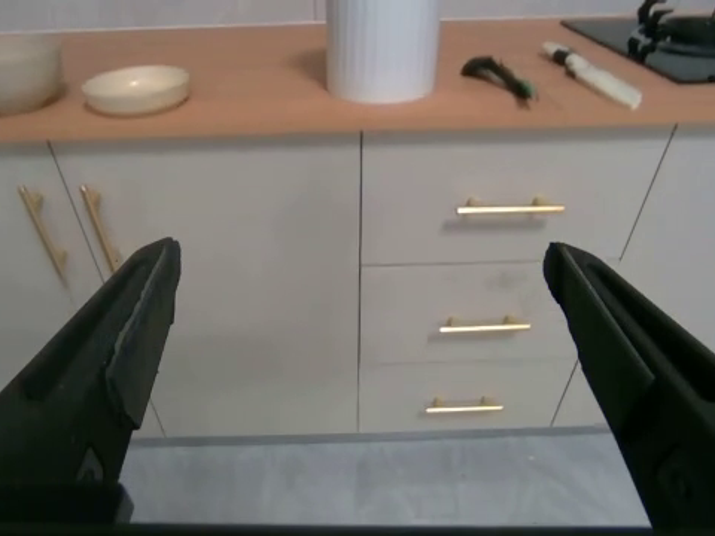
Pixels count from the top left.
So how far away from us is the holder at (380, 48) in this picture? 53.6 cm
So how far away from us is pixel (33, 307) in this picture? 72.2 cm
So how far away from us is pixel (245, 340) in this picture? 77.6 cm
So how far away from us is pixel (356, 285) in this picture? 71.4 cm
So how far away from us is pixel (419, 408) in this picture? 89.8 cm
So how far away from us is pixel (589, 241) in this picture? 69.2 cm
